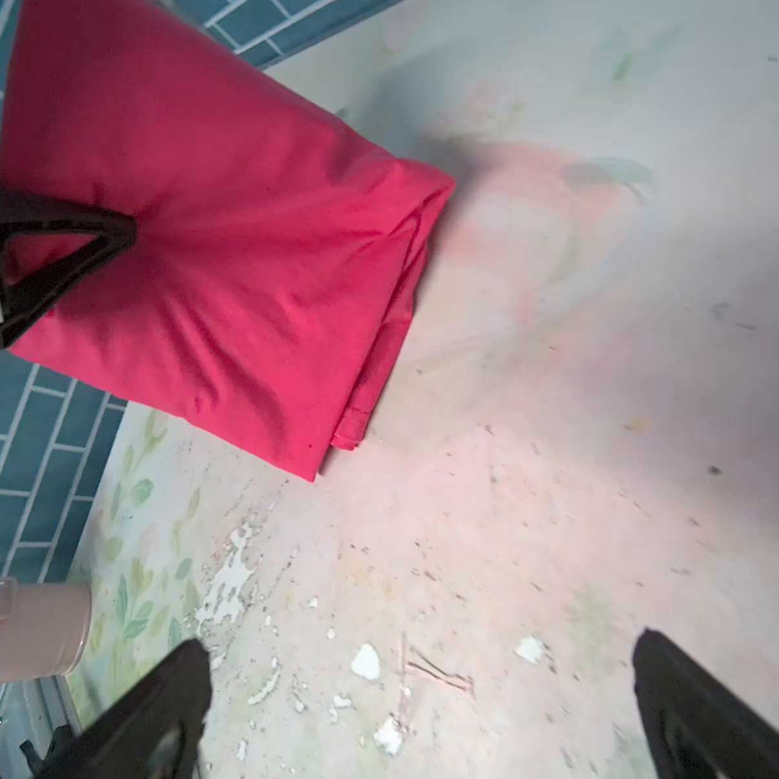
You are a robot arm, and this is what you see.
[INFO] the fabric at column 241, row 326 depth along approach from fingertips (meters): 0.181
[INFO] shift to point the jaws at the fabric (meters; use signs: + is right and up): [-0.094, +0.012]
